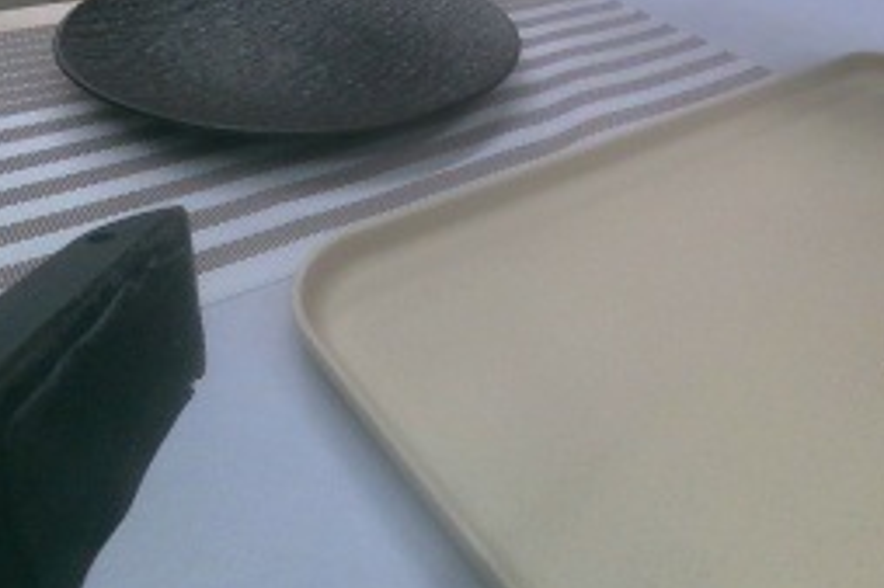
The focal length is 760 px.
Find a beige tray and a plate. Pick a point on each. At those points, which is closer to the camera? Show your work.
Beige tray: at (603, 335), depth: about 23.1 cm
Plate: at (248, 43), depth: about 37.1 cm
Depths: 23.1 < 37.1
Closer to the camera: beige tray
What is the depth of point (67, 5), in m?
0.41
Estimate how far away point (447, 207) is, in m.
0.27
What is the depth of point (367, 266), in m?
0.24
